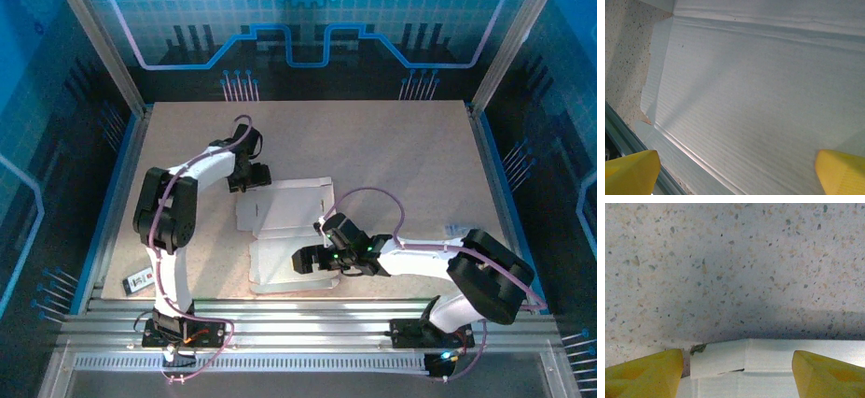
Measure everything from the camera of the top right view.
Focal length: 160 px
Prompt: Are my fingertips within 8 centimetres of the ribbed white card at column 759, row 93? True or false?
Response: True

